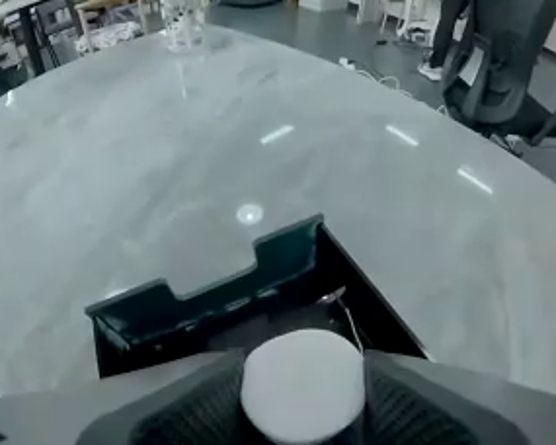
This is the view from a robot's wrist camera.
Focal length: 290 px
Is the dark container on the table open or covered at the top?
The dark container is open at the top.

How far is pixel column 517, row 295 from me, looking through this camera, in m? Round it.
0.21 m.

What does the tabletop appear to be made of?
Polished marble or a similar stone-like material

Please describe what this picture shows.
A gripper holds a rounded white object above a dark, open container on a glossy, pale grey table, with chairs and part of a person visible in the background.

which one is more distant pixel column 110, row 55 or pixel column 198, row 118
Pixel column 110, row 55.

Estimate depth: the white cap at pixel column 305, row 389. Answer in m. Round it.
0.09 m.

